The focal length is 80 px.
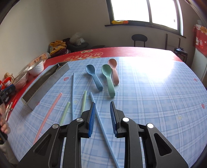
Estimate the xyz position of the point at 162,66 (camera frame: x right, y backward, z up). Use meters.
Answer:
(0.270, -0.278, 0.087)

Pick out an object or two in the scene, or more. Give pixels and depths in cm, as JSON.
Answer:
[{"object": "pink chopstick", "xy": [49, 113], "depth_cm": 18.8}, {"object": "green spoon", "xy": [108, 79], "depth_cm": 23.3}, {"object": "pink spoon", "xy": [114, 70], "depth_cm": 26.3}, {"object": "blue spoon", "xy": [93, 76], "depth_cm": 25.5}, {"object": "blue chopstick", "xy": [99, 121], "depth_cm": 15.6}]

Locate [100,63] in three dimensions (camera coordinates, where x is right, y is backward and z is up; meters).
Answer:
(-0.010, -0.367, 0.107)

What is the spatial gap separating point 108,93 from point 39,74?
1.683ft

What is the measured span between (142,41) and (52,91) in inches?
51.20

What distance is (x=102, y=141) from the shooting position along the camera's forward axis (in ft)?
0.411

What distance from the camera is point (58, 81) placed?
1.017 ft

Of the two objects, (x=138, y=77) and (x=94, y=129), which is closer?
(x=94, y=129)

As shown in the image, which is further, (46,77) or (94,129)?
(46,77)

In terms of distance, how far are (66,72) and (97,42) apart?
1036 millimetres

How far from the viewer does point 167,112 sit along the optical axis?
135 mm

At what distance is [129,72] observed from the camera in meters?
0.276

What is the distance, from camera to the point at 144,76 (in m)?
0.246

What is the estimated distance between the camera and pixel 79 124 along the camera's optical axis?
2.90 inches

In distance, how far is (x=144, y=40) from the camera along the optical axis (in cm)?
91.4

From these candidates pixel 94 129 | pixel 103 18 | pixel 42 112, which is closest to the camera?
pixel 94 129

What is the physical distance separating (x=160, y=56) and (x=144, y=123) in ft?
1.417

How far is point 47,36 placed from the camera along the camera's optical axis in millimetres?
784
